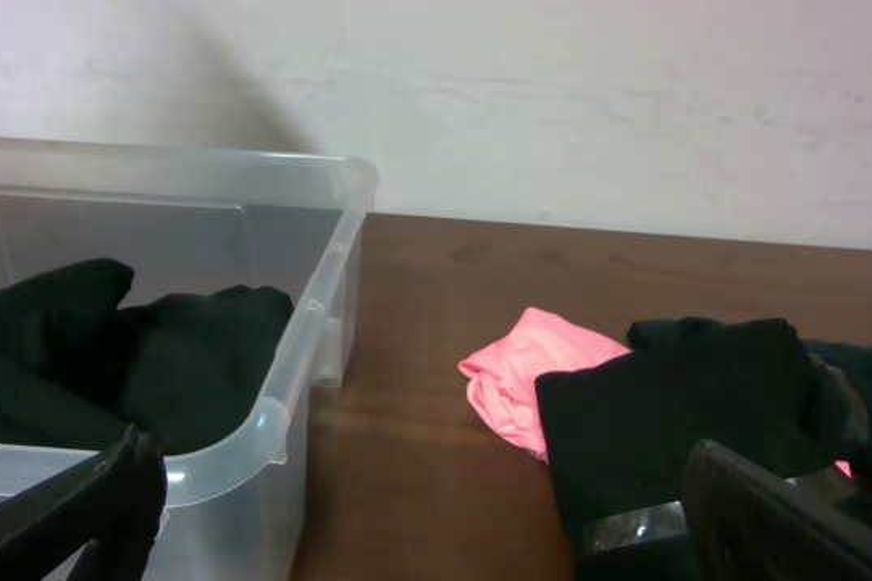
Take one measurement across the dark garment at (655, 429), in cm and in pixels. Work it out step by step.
Real size ≈ 12.8 cm
Opposite edges: (550, 457), (823, 385)
Size in the image = √((823 - 550)² + (457 - 385)²) = 282 px
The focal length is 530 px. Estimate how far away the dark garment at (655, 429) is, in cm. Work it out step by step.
Distance = focal length × real size / size in the image = 530 × 12.8 / 282 = 24.1 cm
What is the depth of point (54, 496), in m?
0.072
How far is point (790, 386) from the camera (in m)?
0.234
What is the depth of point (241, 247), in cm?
38.2
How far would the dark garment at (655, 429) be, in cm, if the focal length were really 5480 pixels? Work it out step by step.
Distance = focal length × real size / size in the image = 5480 × 12.8 / 282 = 248.7 cm
